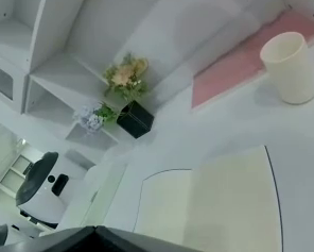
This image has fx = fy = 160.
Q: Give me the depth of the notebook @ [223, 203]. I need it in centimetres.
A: 25.4 cm
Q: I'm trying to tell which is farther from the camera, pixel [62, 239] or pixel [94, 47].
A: pixel [94, 47]
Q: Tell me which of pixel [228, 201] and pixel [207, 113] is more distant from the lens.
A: pixel [207, 113]
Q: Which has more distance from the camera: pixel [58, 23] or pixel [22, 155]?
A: pixel [22, 155]
